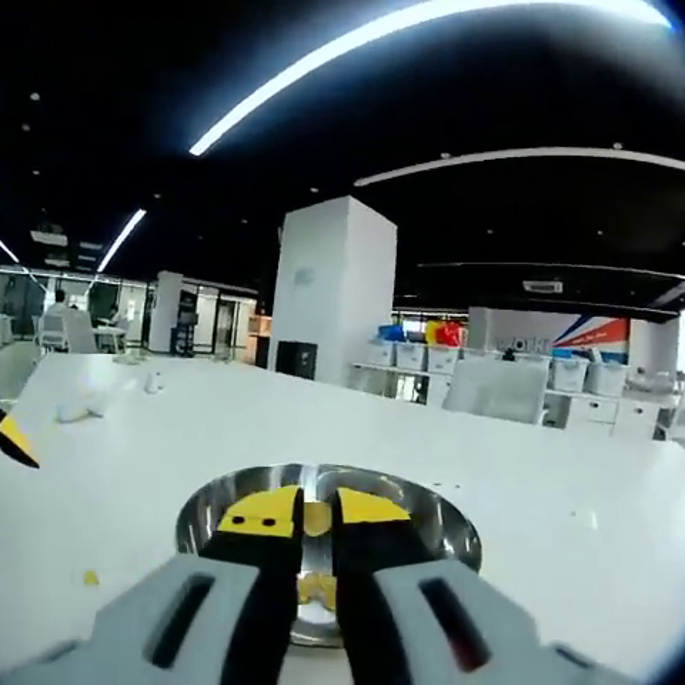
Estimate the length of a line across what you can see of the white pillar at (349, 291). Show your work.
Actual size: about 137.0 cm
Edges: (277, 283), (391, 296)
Size in the image = sqrt((391 - 277)^2 + (296 - 283)^2) = 115 px
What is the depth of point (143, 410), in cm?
62.0
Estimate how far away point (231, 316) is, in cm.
532.2
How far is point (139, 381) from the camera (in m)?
0.92
